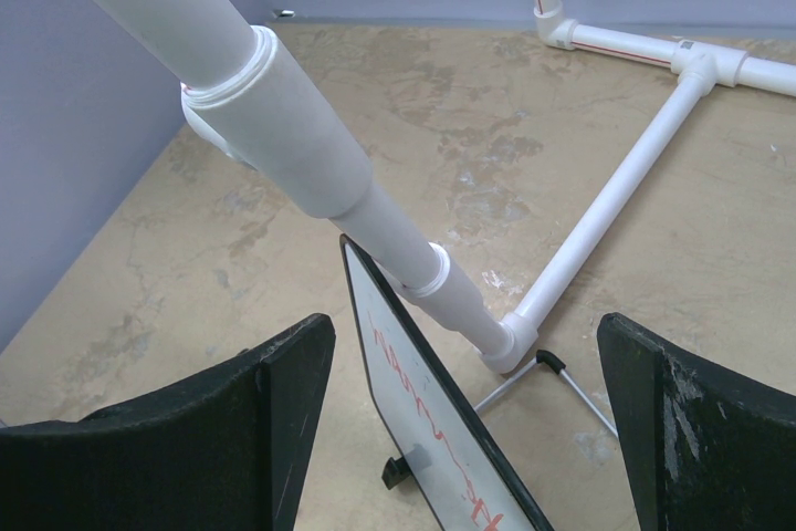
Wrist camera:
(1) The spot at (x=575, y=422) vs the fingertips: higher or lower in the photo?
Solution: Lower
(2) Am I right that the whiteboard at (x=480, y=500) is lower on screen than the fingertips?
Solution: Yes
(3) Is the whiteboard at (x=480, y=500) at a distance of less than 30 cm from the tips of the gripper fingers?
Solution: Yes
